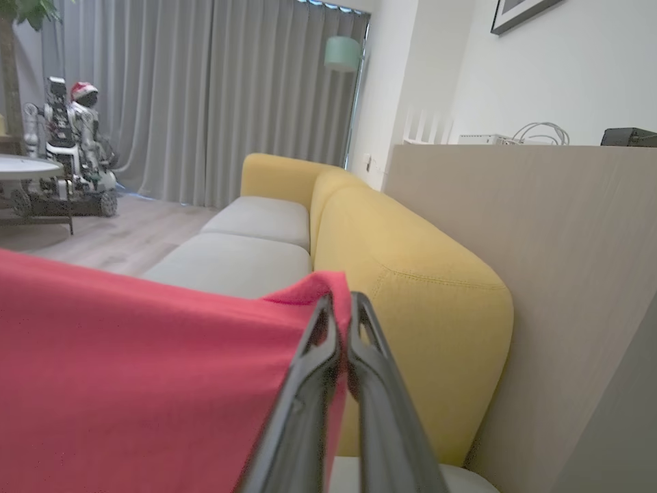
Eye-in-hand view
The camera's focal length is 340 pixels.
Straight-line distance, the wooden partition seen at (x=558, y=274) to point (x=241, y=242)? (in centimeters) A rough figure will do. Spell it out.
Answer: one hundred twenty-two centimetres
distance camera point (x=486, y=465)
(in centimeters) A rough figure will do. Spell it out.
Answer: sixty-one centimetres
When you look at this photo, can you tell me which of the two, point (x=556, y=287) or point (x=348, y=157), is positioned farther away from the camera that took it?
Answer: point (x=348, y=157)
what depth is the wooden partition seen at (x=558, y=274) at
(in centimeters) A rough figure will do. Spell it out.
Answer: fifty-four centimetres
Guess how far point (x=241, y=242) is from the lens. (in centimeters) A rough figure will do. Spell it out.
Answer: one hundred forty-nine centimetres
